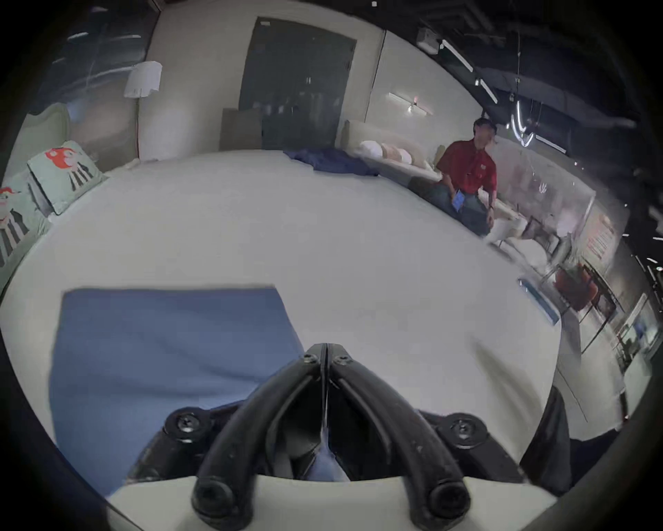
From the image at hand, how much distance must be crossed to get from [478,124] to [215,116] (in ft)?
8.788

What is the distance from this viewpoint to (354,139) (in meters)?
2.457

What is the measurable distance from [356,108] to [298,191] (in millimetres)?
2953

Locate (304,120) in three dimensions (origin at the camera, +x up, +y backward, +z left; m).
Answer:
(2.011, -2.218, 0.370)

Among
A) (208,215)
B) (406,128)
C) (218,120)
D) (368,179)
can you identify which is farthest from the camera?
(406,128)

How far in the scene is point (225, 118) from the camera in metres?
1.200

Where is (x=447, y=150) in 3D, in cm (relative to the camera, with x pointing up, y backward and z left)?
(95.1, -125.3, -95.0)

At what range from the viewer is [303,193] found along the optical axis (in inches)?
17.00

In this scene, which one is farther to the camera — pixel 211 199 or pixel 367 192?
pixel 367 192

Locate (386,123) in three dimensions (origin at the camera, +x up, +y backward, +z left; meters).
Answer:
(2.377, -2.648, -0.923)

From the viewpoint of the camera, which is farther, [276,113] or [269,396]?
[276,113]

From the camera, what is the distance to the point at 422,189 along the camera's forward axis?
154.4 centimetres

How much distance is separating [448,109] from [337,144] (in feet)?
9.050

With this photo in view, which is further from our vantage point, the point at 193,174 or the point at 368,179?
the point at 368,179

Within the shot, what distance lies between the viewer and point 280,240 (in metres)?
0.260

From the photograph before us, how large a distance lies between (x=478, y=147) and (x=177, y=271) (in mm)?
1852

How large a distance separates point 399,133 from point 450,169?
7.306 feet

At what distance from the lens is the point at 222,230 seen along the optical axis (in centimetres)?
25.4

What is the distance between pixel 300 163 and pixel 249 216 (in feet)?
1.834

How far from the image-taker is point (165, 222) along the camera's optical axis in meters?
0.246

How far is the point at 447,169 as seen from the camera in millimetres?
1286

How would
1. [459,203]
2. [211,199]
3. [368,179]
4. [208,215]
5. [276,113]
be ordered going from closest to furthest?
[208,215], [211,199], [368,179], [459,203], [276,113]

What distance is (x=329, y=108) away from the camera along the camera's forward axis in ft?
7.264
